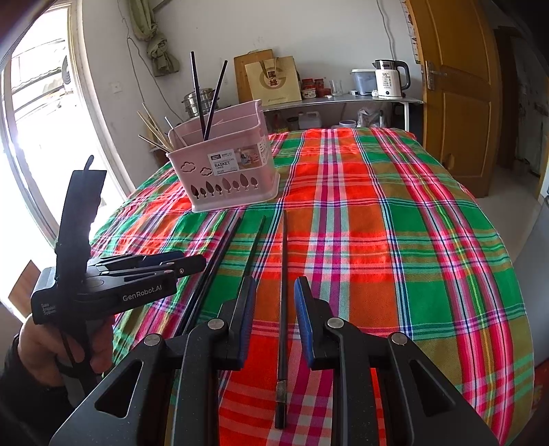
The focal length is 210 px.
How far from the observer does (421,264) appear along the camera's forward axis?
16.4 centimetres

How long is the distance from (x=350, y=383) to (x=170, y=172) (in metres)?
0.649

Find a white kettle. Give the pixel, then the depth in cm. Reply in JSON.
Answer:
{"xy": [389, 81], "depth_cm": 78.7}

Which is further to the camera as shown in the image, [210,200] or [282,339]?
[210,200]

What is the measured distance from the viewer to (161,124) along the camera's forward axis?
1373mm

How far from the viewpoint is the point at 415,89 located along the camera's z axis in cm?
104.1

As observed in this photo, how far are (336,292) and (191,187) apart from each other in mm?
259

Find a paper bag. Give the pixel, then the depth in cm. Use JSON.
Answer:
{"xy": [275, 82], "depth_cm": 110.0}

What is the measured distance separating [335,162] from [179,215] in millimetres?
294

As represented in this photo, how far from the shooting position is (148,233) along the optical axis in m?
0.318

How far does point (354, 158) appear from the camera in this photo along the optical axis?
36.4cm

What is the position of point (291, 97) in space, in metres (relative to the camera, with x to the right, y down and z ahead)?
(0.119, -0.844, 1.156)

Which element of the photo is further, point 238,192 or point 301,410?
point 238,192

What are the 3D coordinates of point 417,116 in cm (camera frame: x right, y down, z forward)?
(85.8, -67.4, 90.0)

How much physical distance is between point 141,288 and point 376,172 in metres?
0.346

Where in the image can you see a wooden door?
(456, 86)

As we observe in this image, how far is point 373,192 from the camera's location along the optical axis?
0.866 ft

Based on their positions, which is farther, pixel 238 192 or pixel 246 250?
pixel 238 192

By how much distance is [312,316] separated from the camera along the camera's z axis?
8.5 centimetres

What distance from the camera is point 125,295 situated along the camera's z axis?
0.110 metres
